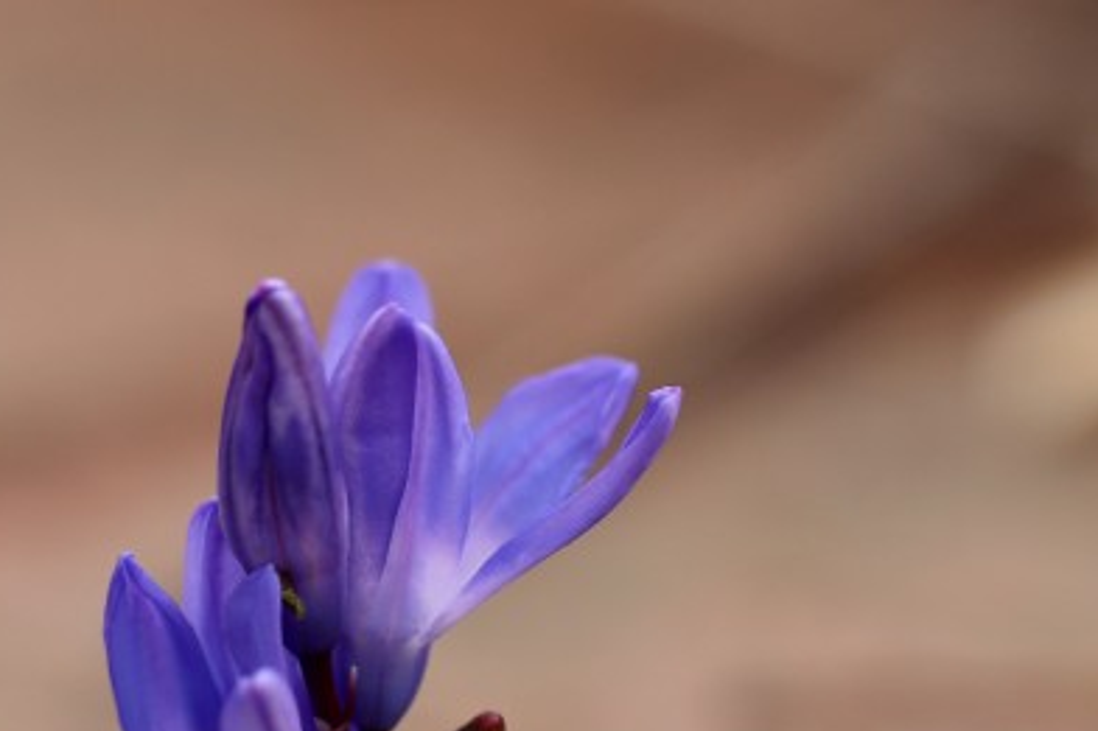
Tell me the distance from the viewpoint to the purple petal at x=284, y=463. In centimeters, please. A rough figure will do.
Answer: Approx. 19cm
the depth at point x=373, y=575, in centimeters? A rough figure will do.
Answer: Approx. 19cm
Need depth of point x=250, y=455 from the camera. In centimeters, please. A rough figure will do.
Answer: Approx. 19cm
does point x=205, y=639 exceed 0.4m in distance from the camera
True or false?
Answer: False
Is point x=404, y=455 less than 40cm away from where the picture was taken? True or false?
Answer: True
